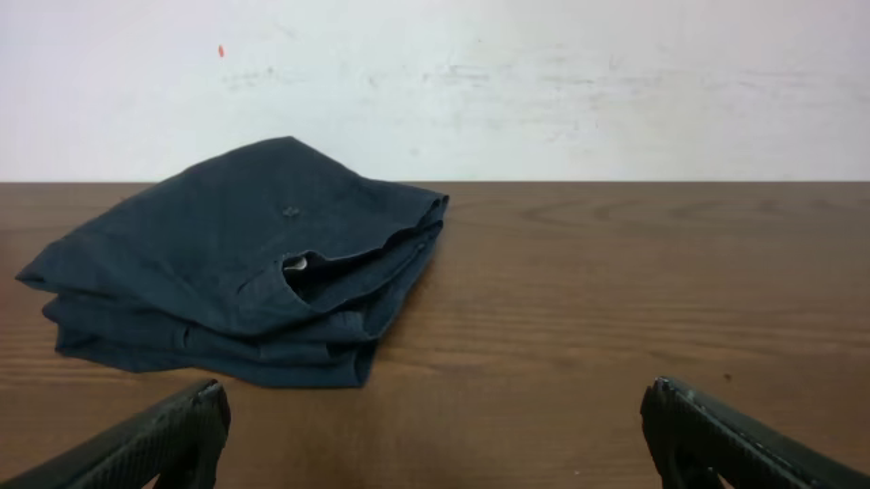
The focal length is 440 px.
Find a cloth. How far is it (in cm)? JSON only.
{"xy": [239, 276], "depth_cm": 29.1}
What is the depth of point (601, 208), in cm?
56.6
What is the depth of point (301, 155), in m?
0.432
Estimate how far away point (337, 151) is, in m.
0.575
